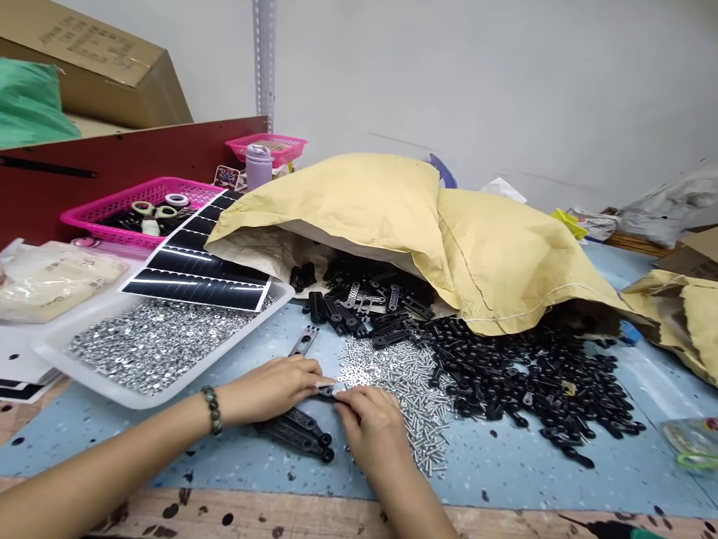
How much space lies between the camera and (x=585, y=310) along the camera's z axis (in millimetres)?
634

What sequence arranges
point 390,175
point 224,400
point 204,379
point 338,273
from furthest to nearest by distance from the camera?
point 390,175
point 338,273
point 204,379
point 224,400

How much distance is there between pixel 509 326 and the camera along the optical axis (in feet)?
1.425

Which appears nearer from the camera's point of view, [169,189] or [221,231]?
[221,231]

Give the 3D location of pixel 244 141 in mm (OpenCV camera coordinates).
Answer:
(-357, -529, 743)

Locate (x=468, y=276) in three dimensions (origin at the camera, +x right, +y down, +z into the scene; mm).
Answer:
(251, 22, 545)

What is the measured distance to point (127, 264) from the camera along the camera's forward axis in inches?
15.29

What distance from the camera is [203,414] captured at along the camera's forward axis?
8.33 inches

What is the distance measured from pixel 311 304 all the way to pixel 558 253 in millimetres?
546

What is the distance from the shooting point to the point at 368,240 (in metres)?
0.466

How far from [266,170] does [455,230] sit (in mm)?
586

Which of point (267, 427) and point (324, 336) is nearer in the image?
point (267, 427)

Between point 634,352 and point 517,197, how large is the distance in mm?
928

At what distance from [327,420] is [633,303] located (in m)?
1.087

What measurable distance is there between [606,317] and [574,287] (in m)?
0.387

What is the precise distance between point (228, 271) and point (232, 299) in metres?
0.068

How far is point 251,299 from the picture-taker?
379 mm

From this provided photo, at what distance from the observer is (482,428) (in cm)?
34.4

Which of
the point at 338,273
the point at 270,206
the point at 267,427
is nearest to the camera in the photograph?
the point at 267,427

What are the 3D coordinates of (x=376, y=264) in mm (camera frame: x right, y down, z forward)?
(40, -13, 534)

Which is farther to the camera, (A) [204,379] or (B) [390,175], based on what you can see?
(B) [390,175]

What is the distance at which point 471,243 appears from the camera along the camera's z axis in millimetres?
602

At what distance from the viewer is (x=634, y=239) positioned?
1701mm
